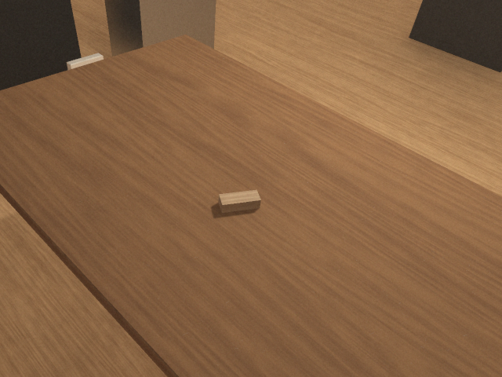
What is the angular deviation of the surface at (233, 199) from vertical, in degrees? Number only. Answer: 89
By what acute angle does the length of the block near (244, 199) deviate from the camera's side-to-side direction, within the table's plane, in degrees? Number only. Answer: 16
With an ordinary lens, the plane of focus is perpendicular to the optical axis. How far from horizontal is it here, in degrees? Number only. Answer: 47
